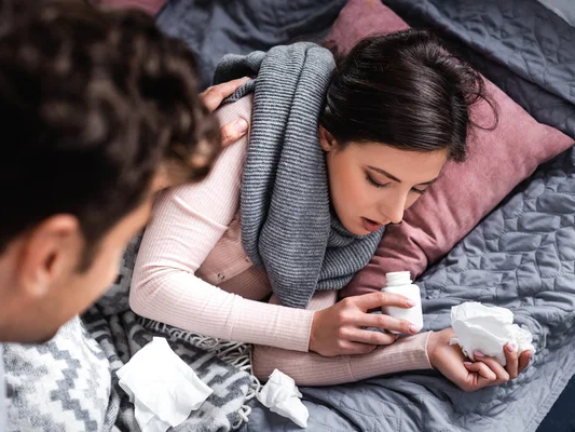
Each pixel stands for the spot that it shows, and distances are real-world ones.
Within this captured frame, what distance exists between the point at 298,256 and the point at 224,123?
30 centimetres

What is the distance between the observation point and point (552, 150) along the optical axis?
1491 millimetres

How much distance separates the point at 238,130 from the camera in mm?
1254

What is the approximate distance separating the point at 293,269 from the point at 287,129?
0.28 meters

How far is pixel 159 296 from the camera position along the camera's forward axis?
1.21 m

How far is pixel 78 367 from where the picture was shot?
112 cm

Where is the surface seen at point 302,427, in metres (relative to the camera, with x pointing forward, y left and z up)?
(1.19, -0.03, -0.39)

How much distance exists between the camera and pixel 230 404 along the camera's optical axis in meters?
1.21

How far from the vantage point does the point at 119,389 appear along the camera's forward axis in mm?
1225

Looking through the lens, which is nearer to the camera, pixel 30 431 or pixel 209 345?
pixel 30 431

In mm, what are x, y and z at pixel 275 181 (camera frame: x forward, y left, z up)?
(1250, 23, 66)

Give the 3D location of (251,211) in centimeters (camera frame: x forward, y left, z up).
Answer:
(124, 7, 1)

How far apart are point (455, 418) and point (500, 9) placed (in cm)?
101

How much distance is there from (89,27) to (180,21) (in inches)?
54.2

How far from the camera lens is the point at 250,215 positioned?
1.25 m

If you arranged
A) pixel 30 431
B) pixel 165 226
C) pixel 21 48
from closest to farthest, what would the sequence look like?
1. pixel 21 48
2. pixel 30 431
3. pixel 165 226

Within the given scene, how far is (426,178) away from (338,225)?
0.22 meters

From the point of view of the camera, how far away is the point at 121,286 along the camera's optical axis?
4.38 ft

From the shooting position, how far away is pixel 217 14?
1.77 m

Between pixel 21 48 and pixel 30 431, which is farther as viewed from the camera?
pixel 30 431

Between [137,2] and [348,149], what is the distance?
3.18 feet

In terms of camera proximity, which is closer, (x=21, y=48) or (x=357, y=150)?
(x=21, y=48)

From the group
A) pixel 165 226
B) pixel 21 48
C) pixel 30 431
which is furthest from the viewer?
pixel 165 226
